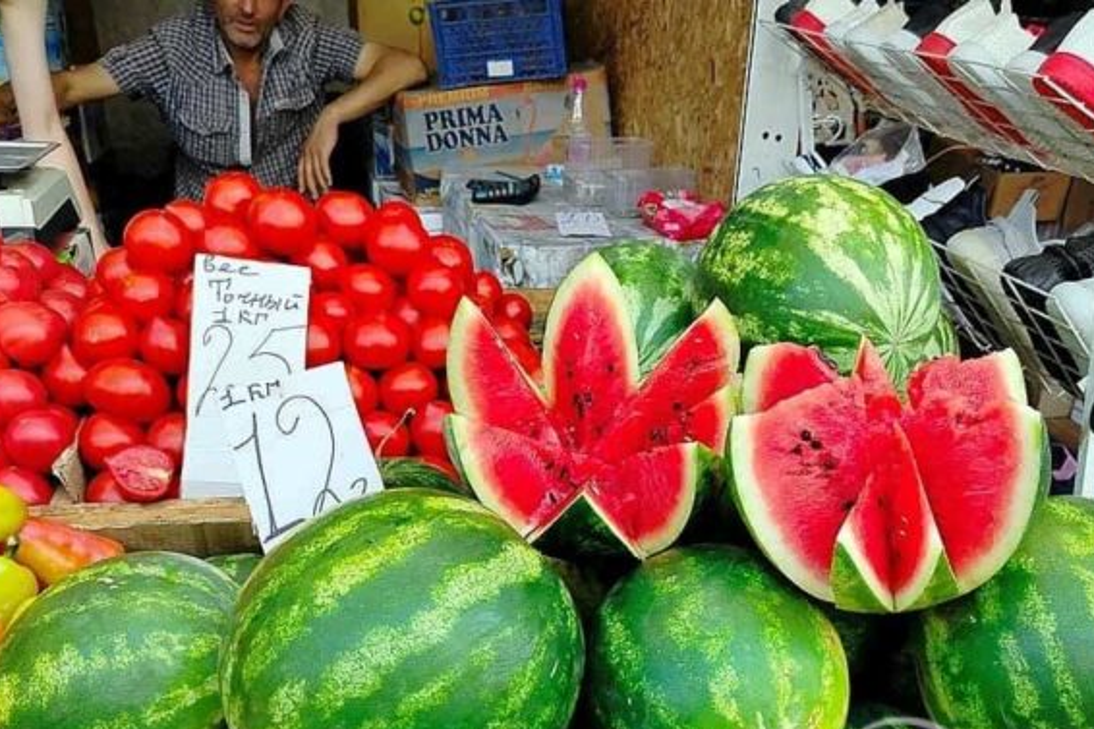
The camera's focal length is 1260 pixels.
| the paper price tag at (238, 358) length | 0.3 metres |
